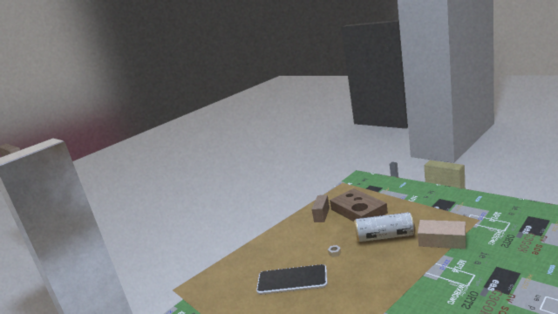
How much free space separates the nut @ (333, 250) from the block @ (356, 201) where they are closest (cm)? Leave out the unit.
11.0
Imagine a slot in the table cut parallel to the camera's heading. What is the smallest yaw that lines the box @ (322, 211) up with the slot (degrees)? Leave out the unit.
21
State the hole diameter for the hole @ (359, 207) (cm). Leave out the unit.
4.3
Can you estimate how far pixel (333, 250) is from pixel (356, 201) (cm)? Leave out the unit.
18.3
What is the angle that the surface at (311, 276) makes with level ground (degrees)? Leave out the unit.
0
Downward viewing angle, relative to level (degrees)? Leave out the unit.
22
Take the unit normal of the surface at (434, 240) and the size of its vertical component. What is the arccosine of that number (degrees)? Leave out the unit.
90
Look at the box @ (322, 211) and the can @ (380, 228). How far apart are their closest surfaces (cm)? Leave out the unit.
10.7
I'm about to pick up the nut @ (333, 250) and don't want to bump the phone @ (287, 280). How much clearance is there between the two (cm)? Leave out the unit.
3.7
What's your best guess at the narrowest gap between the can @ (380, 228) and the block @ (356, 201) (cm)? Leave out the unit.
2.8
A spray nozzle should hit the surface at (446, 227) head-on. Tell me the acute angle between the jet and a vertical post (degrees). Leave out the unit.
0
